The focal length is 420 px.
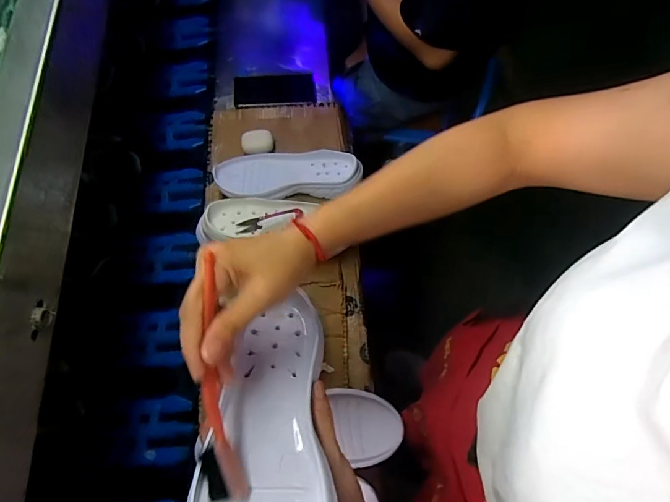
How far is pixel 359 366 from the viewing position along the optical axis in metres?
0.620

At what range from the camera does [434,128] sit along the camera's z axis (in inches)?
41.05

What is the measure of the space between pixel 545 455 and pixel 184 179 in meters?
0.753

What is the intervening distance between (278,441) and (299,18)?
0.931m

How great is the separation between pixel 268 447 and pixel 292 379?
0.188 ft

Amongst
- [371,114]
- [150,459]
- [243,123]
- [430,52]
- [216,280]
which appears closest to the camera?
[216,280]

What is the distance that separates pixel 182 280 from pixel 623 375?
66.1 cm

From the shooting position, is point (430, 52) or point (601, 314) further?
point (430, 52)

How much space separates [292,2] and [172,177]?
1.609ft

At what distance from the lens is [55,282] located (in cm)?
35.1

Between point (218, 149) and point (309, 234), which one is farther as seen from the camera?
point (218, 149)

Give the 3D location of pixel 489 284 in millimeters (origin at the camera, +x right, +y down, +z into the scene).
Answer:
(379, 81, 1030)

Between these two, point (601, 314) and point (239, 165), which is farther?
point (239, 165)

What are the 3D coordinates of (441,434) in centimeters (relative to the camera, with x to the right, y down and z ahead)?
(12.4, 21.4, 48.7)

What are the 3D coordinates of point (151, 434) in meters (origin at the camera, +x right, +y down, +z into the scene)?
(-0.269, 0.269, 0.614)

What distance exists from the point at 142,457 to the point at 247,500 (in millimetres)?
401

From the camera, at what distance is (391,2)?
0.711m

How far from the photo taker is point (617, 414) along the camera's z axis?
21.2 centimetres

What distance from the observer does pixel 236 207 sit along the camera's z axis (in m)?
0.649

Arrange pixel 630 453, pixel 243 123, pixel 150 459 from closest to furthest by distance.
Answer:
1. pixel 630 453
2. pixel 150 459
3. pixel 243 123

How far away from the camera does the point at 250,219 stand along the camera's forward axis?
0.644 metres

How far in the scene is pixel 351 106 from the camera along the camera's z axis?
39.46 inches

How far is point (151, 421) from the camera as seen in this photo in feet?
2.045
